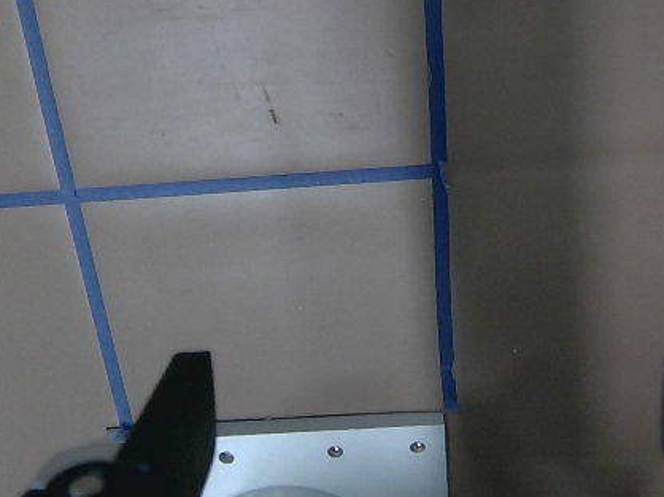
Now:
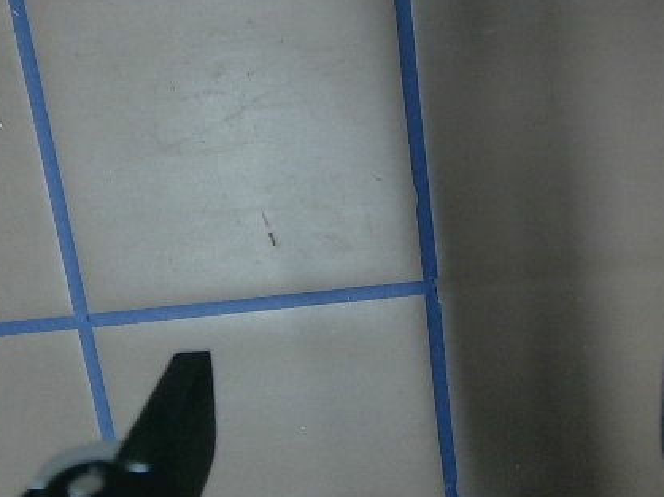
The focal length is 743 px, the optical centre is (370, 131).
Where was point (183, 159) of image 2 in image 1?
[177, 25]
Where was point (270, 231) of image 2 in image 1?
[271, 106]
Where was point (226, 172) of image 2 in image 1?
[224, 40]
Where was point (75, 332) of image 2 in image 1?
[62, 208]
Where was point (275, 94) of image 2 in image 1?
out of view
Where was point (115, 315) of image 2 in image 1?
[103, 190]
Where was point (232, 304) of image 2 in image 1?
[229, 182]
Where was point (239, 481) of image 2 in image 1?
[233, 359]
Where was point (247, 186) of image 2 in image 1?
[246, 57]
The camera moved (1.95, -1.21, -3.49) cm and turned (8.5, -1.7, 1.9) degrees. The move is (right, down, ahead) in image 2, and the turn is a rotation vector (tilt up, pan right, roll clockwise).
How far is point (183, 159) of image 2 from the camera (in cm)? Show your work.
Same point in image 1: (177, 25)
Lens distortion: small
With the camera's turn undone = (177, 25) rotated by (-8.5, 1.7, -1.9) degrees = (201, 142)
Shift in x = 201 − 183 = 18 px
Pixels from centre = 201 − 370 = -169 px
Depth = (focal length × move right − pixels from centre × move ahead) / shift = (743 × 1.95 − (-169) × (-3.49)) / 18 = (1448.85 − 589.81) / 18 = 859.04 / 18 = 47.7 cm
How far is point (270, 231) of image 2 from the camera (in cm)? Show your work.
Same point in image 1: (271, 106)
Lens distortion: small
With the camera's turn undone = (271, 106) rotated by (-8.5, 1.7, -1.9) degrees = (294, 219)
Shift in x = 294 − 270 = 24 px
Pixels from centre = 294 − 370 = -76 px
Depth = (focal length × move right − pixels from centre × move ahead) / shift = (743 × 1.95 − (-76) × (-3.49)) / 24 = (1448.85 − 265.24) / 24 = 1183.61 / 24 = 49.3 cm
